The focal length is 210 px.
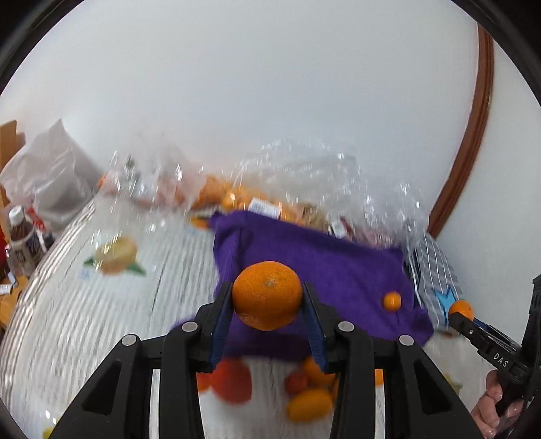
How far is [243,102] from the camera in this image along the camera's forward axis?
0.36m

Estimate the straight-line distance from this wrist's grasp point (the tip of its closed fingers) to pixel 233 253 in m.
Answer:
0.12

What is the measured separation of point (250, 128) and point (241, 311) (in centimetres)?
39.4

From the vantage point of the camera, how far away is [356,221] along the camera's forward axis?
1.387 ft

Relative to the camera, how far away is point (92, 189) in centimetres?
39.7

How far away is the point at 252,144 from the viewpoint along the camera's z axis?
0.41m

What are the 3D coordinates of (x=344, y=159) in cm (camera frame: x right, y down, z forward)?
(18.3, -17.8, 45.0)

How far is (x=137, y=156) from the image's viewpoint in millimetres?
266

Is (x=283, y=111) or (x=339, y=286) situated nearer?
(x=339, y=286)

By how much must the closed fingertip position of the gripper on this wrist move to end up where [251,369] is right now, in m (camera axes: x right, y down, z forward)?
(-0.015, 0.097, 0.039)

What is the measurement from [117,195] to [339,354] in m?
0.28

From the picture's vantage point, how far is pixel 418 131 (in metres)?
0.43

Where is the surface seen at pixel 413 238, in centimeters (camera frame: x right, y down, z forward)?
(33.7, 1.1, 39.4)

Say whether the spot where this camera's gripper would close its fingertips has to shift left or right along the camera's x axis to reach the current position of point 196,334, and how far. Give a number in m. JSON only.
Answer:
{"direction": "left", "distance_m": 0.028}

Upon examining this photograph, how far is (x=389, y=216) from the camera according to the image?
41.2 centimetres

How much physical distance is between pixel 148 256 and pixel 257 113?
34.1 cm

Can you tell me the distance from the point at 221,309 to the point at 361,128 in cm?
50.8

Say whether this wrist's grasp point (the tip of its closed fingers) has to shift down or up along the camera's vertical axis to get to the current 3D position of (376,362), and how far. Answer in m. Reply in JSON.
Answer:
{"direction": "down", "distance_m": 0.017}

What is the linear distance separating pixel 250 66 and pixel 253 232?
1.114 ft

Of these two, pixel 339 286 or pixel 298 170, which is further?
pixel 298 170

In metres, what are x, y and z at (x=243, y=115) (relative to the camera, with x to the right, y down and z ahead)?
(-0.049, -0.246, 0.379)

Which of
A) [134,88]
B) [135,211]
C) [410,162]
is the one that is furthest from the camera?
[410,162]

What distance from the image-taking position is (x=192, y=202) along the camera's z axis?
11.91 inches

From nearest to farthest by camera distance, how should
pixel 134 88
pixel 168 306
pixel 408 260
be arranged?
pixel 168 306 < pixel 134 88 < pixel 408 260

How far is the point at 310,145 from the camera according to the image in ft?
1.34

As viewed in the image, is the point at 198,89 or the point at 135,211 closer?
the point at 135,211

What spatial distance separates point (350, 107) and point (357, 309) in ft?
1.40
